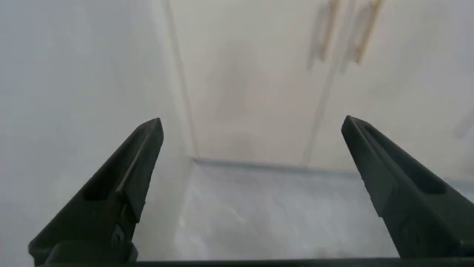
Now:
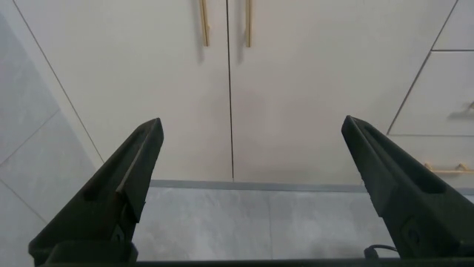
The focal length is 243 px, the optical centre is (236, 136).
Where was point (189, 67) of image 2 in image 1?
[297, 75]
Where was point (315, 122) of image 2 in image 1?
[391, 121]
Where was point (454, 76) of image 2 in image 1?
out of view
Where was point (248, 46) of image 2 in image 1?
[356, 61]
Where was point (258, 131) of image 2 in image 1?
[339, 127]
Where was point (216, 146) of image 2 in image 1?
[299, 138]
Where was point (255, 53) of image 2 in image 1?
[358, 65]
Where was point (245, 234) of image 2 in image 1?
[313, 211]
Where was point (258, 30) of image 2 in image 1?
[367, 49]
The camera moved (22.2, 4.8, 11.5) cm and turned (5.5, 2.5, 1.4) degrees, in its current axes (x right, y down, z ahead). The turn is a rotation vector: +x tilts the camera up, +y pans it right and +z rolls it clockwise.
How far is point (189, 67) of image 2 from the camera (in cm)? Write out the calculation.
Same point in image 1: (297, 75)
Lens distortion: small
Corrected for the turn = (297, 75) rotated by (-5.5, -2.5, -1.4) degrees = (284, 98)
Parallax in x = 284 − 189 = 95 px
Pixels from centre = 284 − 236 = 48 px
Depth = (focal length × move right − pixels from centre × move ahead) / parallax = (243 × 22.2 − 48 × 11.5) / 95 = (5394.6 − 552) / 95 = 4842.6 / 95 = 51.0 cm
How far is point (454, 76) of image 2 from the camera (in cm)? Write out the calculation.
Same point in image 1: out of view, so can't triangulate
Depth by eye ≈ 49.6 cm
